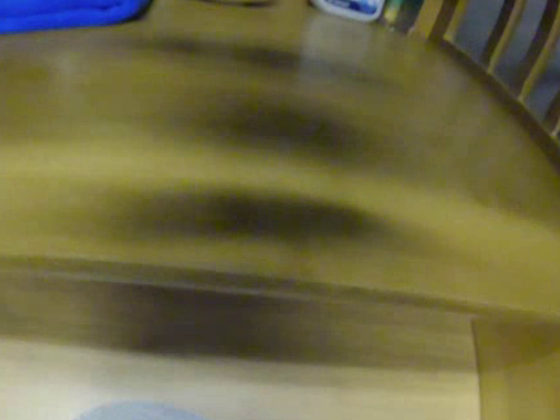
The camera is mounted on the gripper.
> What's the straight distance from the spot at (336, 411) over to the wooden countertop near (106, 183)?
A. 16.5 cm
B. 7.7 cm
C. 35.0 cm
A. 16.5 cm
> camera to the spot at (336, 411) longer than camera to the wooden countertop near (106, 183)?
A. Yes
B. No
A. Yes
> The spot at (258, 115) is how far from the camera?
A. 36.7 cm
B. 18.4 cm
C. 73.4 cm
B. 18.4 cm
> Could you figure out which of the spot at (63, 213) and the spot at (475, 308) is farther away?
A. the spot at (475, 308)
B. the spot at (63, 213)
A. the spot at (475, 308)
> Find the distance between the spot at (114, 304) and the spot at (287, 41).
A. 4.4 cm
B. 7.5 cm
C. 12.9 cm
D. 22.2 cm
D. 22.2 cm
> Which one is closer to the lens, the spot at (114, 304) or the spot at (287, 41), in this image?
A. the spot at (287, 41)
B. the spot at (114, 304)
B. the spot at (114, 304)
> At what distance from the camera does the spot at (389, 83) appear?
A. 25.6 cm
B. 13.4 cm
A. 25.6 cm
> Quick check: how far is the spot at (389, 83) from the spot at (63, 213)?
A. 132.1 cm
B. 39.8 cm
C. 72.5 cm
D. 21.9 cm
D. 21.9 cm
